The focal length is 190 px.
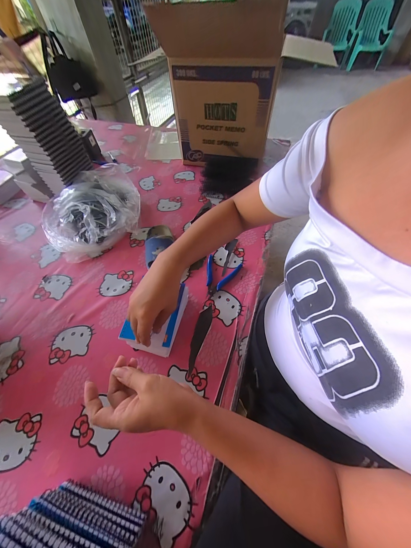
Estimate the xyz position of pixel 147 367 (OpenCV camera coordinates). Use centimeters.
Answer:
(-11.4, 18.3, 38.0)

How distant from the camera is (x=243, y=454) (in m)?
0.21

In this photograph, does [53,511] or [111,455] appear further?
[111,455]

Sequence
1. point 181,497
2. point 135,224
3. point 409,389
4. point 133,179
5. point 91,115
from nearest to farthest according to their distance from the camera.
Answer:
1. point 409,389
2. point 181,497
3. point 135,224
4. point 133,179
5. point 91,115

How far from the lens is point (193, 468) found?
29.8 centimetres

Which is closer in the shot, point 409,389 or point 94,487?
point 409,389

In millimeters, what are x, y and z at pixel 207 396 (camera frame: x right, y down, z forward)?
(3, 220, 349)

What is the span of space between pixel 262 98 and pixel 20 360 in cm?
86.9

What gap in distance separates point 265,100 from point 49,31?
6.911 ft

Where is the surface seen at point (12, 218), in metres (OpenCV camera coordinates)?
(-0.633, -0.183, 0.636)

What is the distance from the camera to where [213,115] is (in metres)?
0.61

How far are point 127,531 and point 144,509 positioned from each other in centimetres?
3.9

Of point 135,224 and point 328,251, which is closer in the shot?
point 328,251

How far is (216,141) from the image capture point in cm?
66.5

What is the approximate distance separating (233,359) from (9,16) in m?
2.81

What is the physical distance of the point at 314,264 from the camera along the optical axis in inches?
8.21

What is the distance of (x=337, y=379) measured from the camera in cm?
17.7

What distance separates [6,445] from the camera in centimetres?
32.2

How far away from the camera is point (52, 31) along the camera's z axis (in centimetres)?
145.2

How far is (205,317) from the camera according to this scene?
0.43 metres

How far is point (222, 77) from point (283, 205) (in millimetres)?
522

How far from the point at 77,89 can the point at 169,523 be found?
2472 millimetres

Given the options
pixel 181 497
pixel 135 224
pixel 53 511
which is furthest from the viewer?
pixel 135 224
